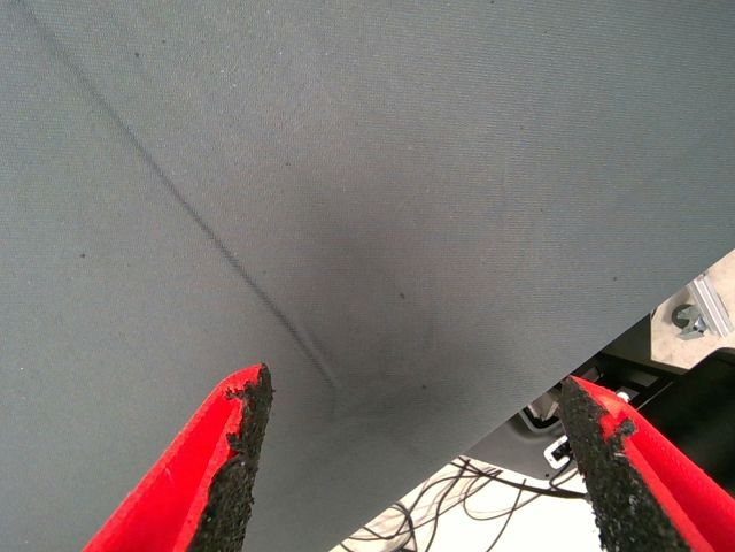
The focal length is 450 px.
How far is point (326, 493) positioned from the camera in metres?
0.21

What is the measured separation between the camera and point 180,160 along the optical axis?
17.2 cm

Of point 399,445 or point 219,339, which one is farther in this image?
point 399,445

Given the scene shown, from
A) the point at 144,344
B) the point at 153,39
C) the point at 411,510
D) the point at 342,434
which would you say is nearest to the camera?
the point at 153,39

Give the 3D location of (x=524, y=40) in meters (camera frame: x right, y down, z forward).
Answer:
(0.063, -0.101, 0.187)

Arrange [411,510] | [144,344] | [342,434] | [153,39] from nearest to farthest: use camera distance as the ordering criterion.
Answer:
[153,39], [144,344], [342,434], [411,510]

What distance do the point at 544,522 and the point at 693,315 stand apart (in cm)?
75.3

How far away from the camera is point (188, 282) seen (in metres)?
0.18

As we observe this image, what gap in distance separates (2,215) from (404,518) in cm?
132.4

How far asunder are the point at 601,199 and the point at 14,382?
0.27 metres

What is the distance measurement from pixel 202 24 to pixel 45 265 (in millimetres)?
110

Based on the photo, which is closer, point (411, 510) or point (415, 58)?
point (415, 58)

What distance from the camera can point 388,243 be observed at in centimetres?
19.4

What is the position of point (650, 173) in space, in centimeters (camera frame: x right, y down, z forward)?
(13.0, -5.1, 21.0)

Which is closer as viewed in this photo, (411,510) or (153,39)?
(153,39)

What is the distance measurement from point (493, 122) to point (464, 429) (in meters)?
0.14

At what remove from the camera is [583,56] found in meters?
0.19

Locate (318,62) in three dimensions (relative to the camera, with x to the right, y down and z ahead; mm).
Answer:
(-22, -85, 174)

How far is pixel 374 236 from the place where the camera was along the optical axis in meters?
0.19

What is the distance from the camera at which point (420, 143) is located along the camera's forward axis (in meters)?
0.19

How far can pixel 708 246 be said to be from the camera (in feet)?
0.73

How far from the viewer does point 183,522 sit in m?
0.06

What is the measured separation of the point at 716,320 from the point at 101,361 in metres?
1.45
